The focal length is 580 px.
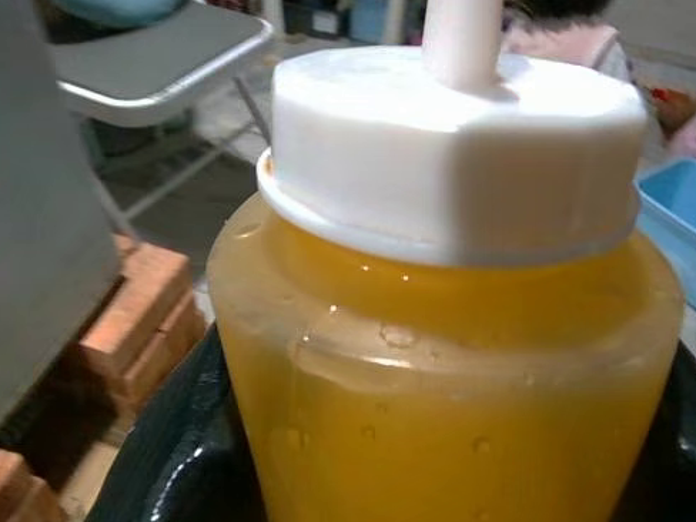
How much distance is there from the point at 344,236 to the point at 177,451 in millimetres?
27

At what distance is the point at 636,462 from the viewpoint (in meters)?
0.063

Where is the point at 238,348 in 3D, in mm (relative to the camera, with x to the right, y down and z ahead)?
(-11, 9, 60)

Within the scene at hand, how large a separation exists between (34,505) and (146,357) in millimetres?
231

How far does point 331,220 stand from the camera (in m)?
0.059

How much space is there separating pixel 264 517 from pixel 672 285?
5.4 centimetres

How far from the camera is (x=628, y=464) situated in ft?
0.203

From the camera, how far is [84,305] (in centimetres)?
81.2

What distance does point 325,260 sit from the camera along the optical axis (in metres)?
0.060

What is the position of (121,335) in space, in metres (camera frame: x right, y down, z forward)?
(-0.320, 0.106, 0.838)

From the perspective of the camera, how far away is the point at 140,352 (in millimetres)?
885

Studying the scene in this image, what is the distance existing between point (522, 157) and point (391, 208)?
0.014 meters

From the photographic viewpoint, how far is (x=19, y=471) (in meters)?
0.715

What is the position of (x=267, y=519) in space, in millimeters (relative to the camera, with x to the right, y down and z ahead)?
(-9, 28, 63)

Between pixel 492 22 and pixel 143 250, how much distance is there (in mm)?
947

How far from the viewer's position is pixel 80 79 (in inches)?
35.45

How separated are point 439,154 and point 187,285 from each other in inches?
37.69

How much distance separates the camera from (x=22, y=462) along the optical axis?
71.6 centimetres
